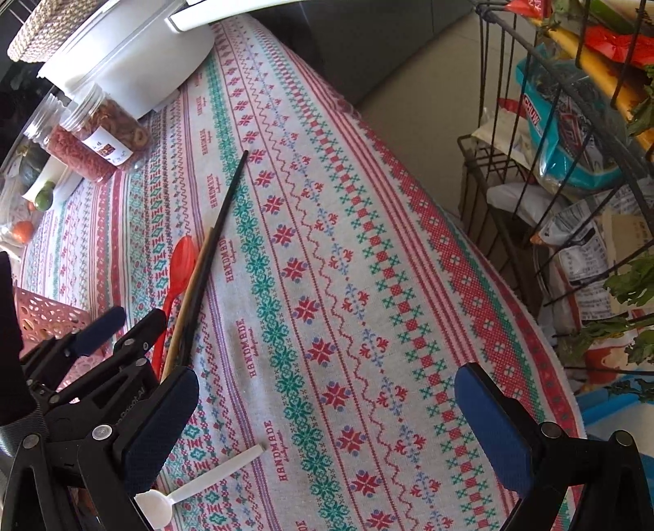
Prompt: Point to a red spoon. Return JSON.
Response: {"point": [178, 266]}

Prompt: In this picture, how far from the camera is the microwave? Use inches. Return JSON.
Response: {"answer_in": null}

